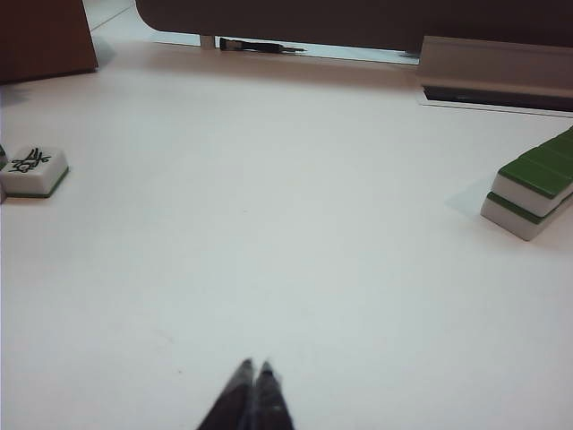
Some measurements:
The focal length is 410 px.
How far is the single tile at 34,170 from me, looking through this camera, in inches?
12.4 inches.
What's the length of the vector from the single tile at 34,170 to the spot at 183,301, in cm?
17.0 centimeters.
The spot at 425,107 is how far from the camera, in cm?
51.3 centimeters.
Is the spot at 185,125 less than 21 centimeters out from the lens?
No.
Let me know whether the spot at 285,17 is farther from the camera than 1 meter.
No.
